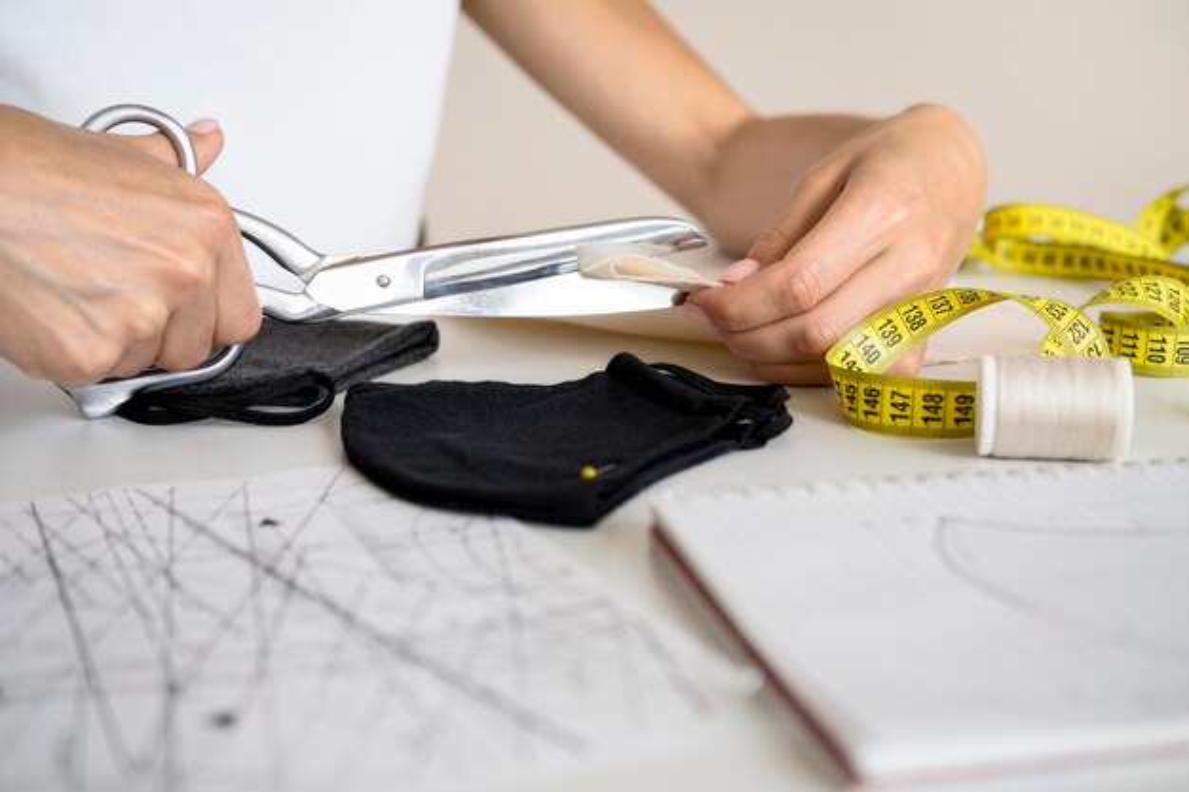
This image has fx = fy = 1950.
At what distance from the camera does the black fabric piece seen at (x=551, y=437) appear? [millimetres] ~677 mm
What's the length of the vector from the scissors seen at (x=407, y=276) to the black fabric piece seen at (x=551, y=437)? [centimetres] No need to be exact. ~11 cm
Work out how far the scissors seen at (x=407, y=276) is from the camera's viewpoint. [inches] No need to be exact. ~29 in
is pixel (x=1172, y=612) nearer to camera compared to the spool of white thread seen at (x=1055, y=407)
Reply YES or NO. YES
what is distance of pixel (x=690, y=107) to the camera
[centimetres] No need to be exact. ~109 cm
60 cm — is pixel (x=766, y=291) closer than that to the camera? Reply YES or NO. NO
